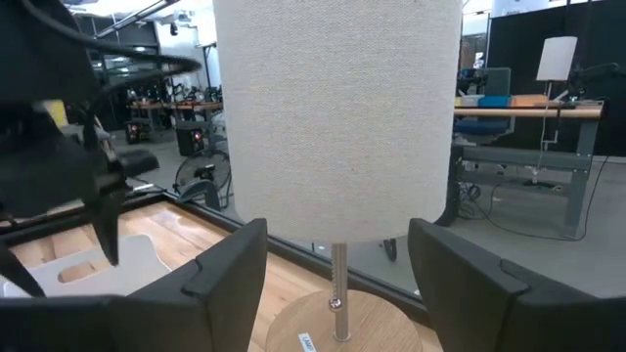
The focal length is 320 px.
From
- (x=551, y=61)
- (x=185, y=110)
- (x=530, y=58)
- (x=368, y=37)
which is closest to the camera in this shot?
(x=368, y=37)

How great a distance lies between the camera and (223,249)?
0.078m

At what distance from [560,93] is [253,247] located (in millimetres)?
2585

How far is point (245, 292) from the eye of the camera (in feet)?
0.255

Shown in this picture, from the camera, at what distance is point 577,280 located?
1513mm

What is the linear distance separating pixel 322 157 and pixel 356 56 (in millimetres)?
59

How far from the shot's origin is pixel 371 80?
0.173 m

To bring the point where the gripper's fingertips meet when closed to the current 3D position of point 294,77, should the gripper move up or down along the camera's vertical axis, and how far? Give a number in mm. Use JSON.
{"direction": "up", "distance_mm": 74}

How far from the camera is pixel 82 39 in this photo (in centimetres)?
19.0

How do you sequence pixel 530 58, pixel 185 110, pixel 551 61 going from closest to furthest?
pixel 551 61 → pixel 530 58 → pixel 185 110

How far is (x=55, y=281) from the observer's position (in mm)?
346

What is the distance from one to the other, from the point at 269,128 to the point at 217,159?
124.58 inches

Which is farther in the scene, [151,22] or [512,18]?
[151,22]

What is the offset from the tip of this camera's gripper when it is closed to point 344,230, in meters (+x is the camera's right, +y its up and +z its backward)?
(0.009, -0.014, -0.084)

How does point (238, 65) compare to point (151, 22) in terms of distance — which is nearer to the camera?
point (238, 65)

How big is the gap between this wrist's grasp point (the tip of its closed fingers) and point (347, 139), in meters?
0.083

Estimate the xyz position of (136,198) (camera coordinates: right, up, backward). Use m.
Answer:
(-0.395, -0.048, -0.705)

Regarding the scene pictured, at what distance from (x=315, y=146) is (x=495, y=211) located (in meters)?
2.487

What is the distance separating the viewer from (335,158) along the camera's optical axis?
18.4 cm

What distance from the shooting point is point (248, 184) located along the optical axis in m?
0.202

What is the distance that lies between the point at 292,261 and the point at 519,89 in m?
2.839

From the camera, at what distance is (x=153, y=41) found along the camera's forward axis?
15.229 feet

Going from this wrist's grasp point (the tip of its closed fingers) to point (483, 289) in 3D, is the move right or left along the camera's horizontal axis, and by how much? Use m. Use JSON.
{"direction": "right", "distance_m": 0.027}

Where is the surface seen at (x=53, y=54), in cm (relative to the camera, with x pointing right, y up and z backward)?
(-15.4, 7.3, -18.7)

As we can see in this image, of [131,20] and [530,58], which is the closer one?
[530,58]

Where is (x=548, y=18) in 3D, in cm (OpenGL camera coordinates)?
(180.3, 122.0, -239.6)

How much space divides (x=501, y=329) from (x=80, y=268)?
573 millimetres
